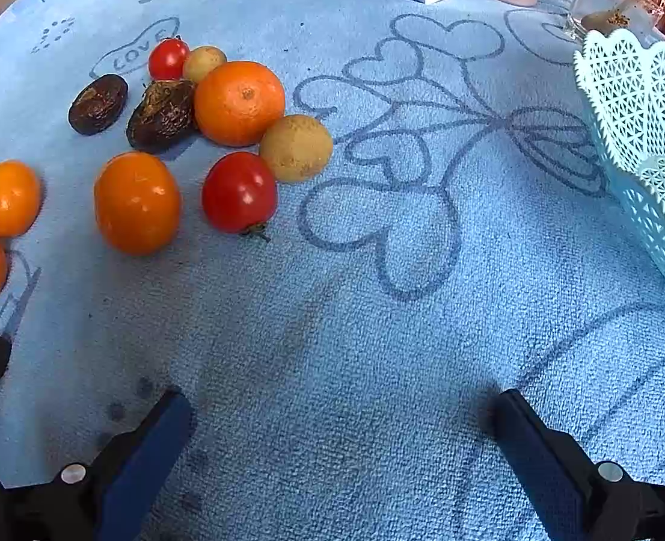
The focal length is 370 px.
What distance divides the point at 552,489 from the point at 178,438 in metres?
0.099

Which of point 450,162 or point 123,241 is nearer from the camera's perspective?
point 123,241

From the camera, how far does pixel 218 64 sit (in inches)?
6.36

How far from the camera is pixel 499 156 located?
0.474 ft

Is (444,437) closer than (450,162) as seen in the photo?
Yes

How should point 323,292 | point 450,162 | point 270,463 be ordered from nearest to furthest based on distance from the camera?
point 270,463
point 323,292
point 450,162

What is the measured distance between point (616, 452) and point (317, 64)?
0.222 meters

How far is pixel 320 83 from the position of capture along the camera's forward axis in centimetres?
16.9

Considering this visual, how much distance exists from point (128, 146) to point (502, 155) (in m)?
0.177

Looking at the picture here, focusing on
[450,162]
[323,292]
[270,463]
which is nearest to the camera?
[270,463]

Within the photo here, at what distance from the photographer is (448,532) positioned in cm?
8.4

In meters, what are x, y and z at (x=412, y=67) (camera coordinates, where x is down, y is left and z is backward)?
(-0.109, -0.042, -0.174)

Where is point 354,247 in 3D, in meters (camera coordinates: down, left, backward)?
(-0.008, -0.008, -0.127)

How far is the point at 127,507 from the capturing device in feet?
0.197

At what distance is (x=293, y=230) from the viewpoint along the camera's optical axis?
131mm

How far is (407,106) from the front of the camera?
0.521 feet

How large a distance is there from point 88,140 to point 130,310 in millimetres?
117

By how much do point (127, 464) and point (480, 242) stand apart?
12.8 cm

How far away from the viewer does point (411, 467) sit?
0.094 m

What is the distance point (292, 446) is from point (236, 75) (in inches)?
5.39

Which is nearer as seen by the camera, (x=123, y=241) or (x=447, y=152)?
(x=123, y=241)

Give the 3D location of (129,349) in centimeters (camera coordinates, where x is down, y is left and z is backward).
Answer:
(2.6, 7.0, -11.2)

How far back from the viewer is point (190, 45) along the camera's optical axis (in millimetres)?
200
